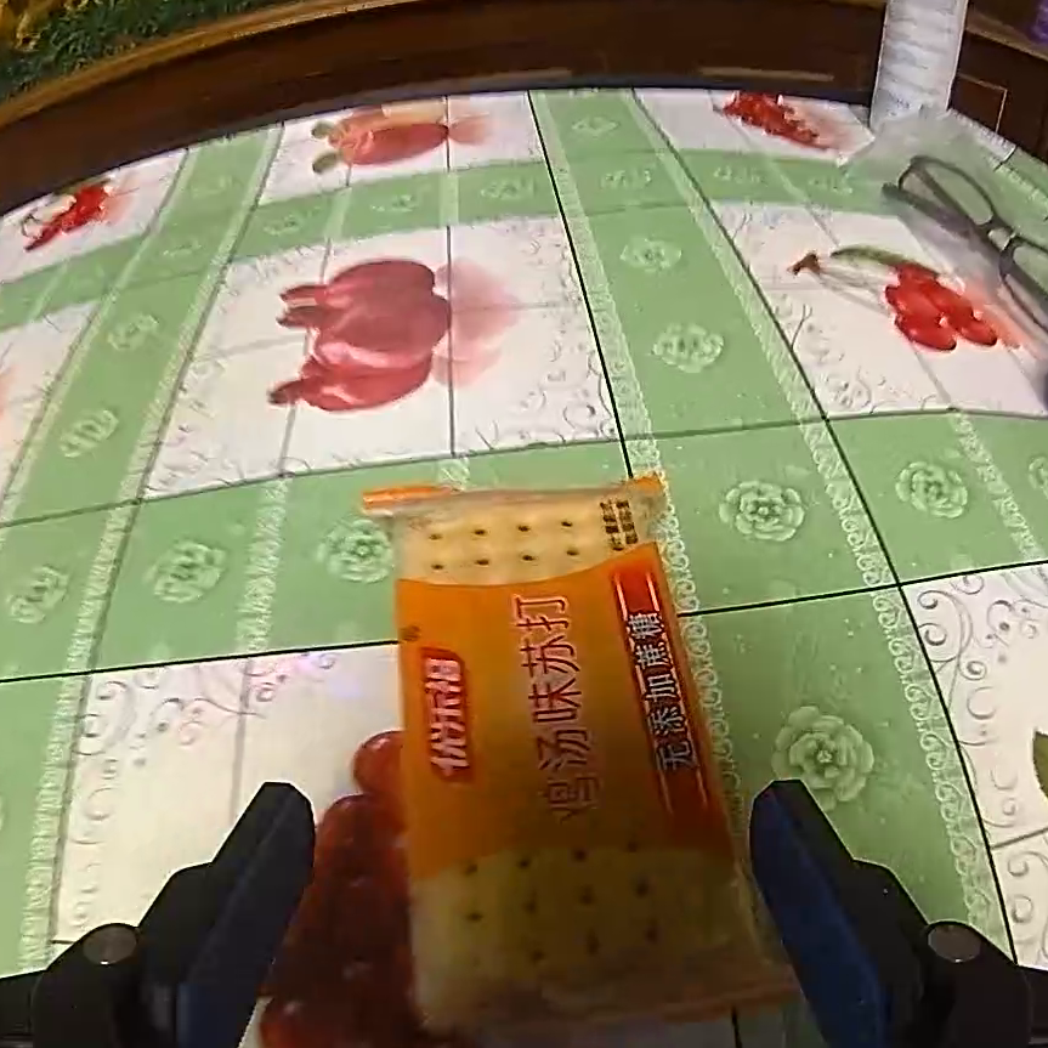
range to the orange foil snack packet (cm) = 11.6
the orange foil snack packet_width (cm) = 5.4
